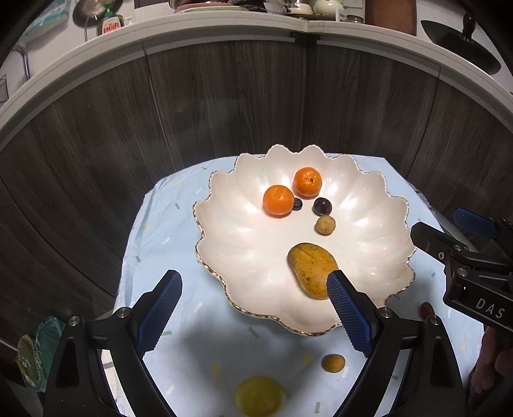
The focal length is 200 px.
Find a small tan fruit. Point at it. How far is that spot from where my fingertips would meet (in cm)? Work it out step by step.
Where the fingertips would meet: pixel (254, 269), depth: about 13.1 cm
Small tan fruit: pixel (324, 225), depth: about 25.5 cm
Forward = object depth - fingertip depth = 25.5 - 13.1 = 12.4 cm
Right of the fingertips: about 9.6 cm
Down from the fingertips: about -2.5 cm
Straight-line distance = sqrt(forward^2 + right^2 + down^2) = sqrt(12.4^2 + 9.6^2 + (-2.5)^2) = 15.9 cm
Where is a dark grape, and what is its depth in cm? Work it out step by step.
Location: (321, 206)
Opposite edges: (313, 203), (331, 212)
Apparent span = sqrt((331 - 313)^2 + (212 - 203)^2) = 20 px
True span: about 3.0 cm
Depth = focal length * true span / apparent span = 200 * 3.0 / 20 = 30.0 cm
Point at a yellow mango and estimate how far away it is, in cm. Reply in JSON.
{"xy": [313, 268], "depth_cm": 20.0}
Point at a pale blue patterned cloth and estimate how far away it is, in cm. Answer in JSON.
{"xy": [154, 257], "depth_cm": 25.3}
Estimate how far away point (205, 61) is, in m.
0.308
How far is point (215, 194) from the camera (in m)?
0.259
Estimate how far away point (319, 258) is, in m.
0.206
